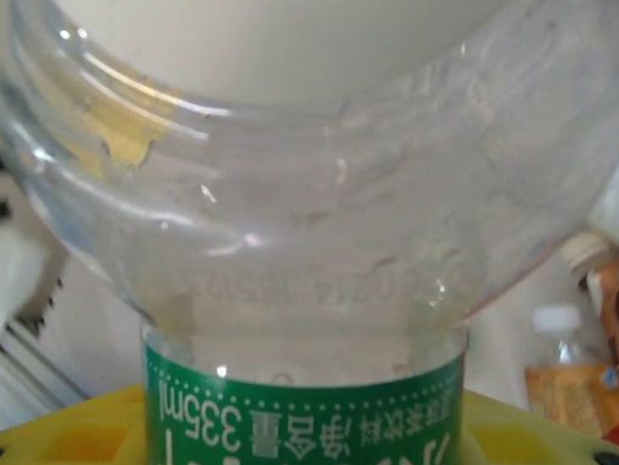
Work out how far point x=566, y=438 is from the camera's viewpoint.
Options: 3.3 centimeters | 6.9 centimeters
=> 6.9 centimeters
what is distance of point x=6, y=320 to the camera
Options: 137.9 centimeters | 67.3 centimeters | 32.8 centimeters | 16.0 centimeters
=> 67.3 centimeters
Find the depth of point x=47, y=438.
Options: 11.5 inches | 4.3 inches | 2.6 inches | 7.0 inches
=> 2.6 inches
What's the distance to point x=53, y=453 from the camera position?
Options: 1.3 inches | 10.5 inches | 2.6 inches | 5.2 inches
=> 2.6 inches
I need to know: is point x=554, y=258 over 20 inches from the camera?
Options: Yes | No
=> No
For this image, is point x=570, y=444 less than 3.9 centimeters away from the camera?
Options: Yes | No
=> No
